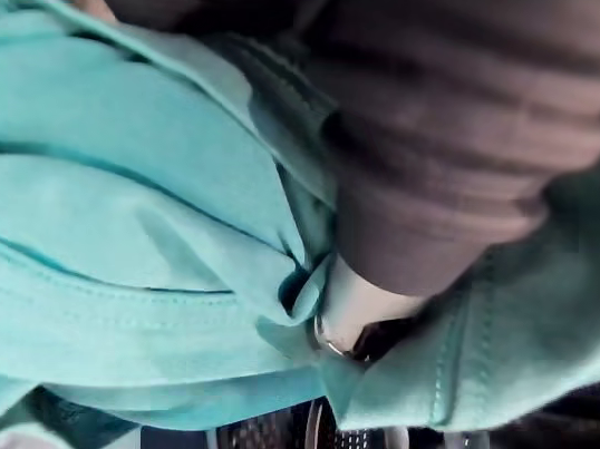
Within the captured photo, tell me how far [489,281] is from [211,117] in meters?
0.074

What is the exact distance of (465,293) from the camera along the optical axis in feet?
0.254

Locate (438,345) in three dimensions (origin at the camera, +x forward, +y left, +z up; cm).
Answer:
(7.4, -3.1, -2.8)

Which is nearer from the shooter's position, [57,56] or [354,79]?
[354,79]

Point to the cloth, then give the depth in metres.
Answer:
(137,192), 0.072 metres

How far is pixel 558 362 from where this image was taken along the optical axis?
2.61 inches

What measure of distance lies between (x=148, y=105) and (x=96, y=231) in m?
0.030

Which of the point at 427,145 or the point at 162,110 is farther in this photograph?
the point at 162,110

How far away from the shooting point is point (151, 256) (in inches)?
3.00

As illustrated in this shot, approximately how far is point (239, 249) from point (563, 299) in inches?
2.78

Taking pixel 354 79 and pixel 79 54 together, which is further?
pixel 79 54

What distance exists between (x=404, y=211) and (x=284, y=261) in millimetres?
32

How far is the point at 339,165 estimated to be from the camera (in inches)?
2.54

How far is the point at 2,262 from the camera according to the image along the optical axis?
0.073 metres

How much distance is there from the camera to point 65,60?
0.076 metres

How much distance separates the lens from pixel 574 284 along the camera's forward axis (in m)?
0.069

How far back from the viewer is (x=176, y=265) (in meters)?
0.078

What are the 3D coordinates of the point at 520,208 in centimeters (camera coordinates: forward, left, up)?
(5.8, -3.8, 0.3)
